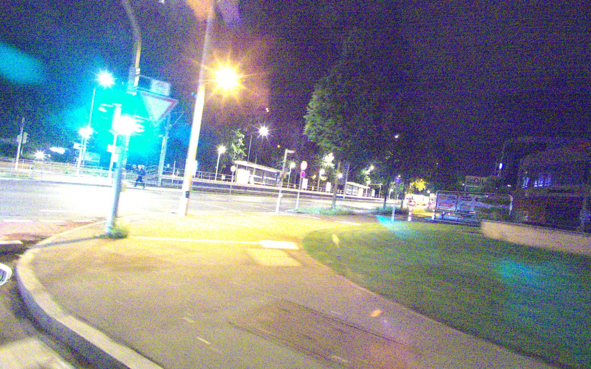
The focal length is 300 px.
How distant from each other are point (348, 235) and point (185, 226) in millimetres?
4919

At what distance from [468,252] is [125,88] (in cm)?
811

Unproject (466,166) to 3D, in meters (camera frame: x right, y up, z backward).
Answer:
(43.05, 6.38, -77.29)

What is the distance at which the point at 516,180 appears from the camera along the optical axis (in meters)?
54.7

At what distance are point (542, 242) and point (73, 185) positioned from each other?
22089mm

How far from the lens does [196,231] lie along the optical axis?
8.36 metres

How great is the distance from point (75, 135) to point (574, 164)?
6903 centimetres

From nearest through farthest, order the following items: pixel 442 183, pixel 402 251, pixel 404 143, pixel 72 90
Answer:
1. pixel 402 251
2. pixel 404 143
3. pixel 72 90
4. pixel 442 183

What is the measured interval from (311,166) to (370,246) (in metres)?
72.0

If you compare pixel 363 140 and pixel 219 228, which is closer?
pixel 219 228

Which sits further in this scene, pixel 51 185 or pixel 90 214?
pixel 51 185

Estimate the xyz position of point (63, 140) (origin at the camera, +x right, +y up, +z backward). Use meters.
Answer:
(-31.78, 6.84, -41.31)

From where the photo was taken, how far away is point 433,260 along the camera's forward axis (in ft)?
19.2

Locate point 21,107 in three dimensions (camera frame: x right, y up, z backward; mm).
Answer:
(-35380, 10618, -39043)

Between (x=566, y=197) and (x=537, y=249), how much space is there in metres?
58.8

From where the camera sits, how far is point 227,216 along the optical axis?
43.4 ft

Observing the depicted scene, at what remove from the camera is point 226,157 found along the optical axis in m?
58.5

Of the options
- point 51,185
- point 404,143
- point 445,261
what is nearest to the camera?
point 445,261

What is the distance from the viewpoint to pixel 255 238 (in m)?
8.24

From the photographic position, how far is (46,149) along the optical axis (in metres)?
49.3

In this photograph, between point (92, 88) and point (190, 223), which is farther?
point (92, 88)

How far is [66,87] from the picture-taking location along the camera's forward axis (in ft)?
132

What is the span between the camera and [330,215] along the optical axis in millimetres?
20597
